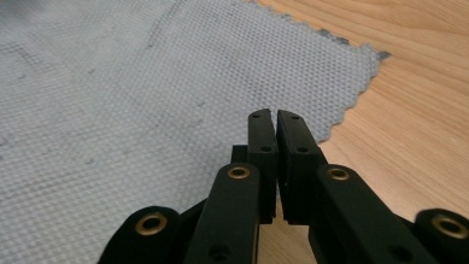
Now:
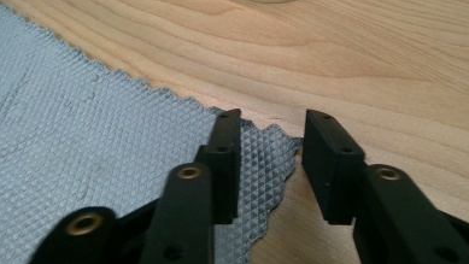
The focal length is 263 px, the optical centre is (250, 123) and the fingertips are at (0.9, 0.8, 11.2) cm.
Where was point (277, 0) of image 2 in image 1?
out of view
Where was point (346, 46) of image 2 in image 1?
[419, 10]
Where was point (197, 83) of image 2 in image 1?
[306, 16]
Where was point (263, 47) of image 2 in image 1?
[354, 2]
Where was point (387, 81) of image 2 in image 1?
[449, 35]
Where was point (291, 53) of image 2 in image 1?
[375, 8]
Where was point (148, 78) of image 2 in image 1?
[273, 8]
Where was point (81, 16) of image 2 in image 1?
out of view
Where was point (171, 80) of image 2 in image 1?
[288, 12]
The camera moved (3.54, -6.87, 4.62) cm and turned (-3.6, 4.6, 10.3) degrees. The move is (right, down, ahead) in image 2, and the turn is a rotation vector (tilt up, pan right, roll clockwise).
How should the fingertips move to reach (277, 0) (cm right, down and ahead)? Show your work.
In image 1: out of view, so can't triangulate
Depth ≈ 15.3 cm
Right of the camera = (x - centre x) × depth / focal length = (277 - 250) × 15.3 / 263 = 1.6 cm
Down from the camera = (y - centre y) × depth / focal length = (0 - 123) × 15.3 / 263 = -7.2 cm
From the fingertips = (right, down, depth) - fingertips = (1.6, -7.2, 15.3) - (0.9, 0.8, 11.2) = (0.7, -8.0, 4.1) cm
If I closed now, would that point be between the fingertips? no
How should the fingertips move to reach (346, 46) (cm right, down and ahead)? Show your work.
In image 1: (419, 10)
Lens distortion: small
Without the rotation = (419, 10) rotated by (3.6, -4.6, -10.3) degrees = (372, -31)
Parallax in y = -31 - 46 = -77 px
Pixels from centre = -31 - 123 = -154 px
Depth = (focal length × move down - pixels from centre × move ahead) / parallax = (263 × (-6.87) - (-154) × 4.62) / (-77) = (-1806.81 - (-711.48)) / (-77) = -1095.33 / (-77) = 14.2 cm
Right of the camera = (x - centre x) × depth / focal length = (346 - 250) × 14.2 / 263 = 5.2 cm
Down from the camera = (y - centre y) × depth / focal length = (46 - 123) × 14.2 / 263 = -4.2 cm
From the fingertips = (right, down, depth) - fingertips = (5.2, -4.2, 14.2) - (0.9, 0.8, 11.2) = (4.3, -5.0, 3.0) cm
If I closed now, would that point be between the fingertips? no
